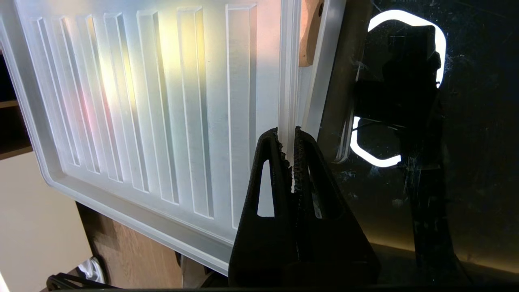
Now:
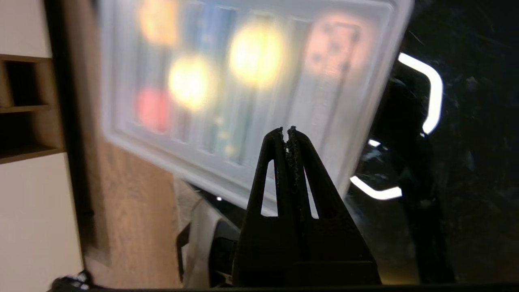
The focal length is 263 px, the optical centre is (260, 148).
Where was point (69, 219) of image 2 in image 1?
[72, 209]
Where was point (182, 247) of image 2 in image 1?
hidden
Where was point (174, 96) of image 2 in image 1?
[108, 98]
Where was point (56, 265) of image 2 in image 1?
[66, 253]
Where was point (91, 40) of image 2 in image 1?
hidden
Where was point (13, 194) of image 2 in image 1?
[11, 189]
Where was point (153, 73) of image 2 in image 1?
[81, 72]
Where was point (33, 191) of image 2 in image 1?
[31, 185]
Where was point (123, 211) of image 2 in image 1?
hidden
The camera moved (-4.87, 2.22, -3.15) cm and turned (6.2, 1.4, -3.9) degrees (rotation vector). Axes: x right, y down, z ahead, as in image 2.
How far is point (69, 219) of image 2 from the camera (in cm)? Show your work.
In image 1: (72, 209)
Lens distortion: small
With the camera's turn undone = (72, 209) rotated by (-6.2, -1.4, 3.9) degrees = (51, 227)
Parallax in x = 51 - 69 = -18 px
Pixels from centre = 51 - 260 = -209 px
Depth = (focal length * move right - pixels from centre * move ahead) / parallax = (263 * (-4.87) - (-209) * (-3.15)) / (-18) = (-1280.81 - 658.35) / (-18) = -1939.16 / (-18) = 107.7 cm
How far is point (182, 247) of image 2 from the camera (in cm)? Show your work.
In image 1: hidden, so can't triangulate
Estimated depth ~ 69.4 cm
